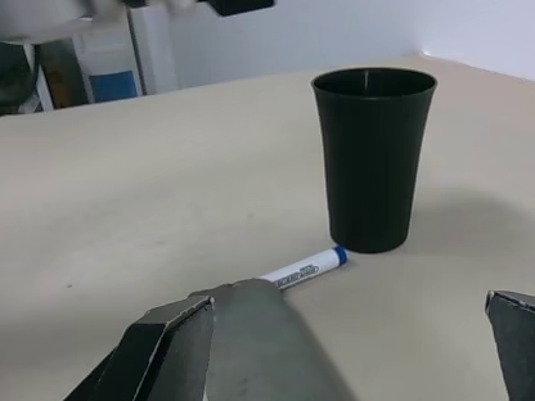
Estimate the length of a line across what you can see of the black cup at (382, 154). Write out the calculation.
True span ≈ 12.5 cm
Endpoints: (372, 67), (394, 248)
Apparent span = √((394 - 372)² + (248 - 67)²) = 182 px
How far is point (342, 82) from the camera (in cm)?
33.7
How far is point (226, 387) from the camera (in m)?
0.225
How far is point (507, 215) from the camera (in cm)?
39.0
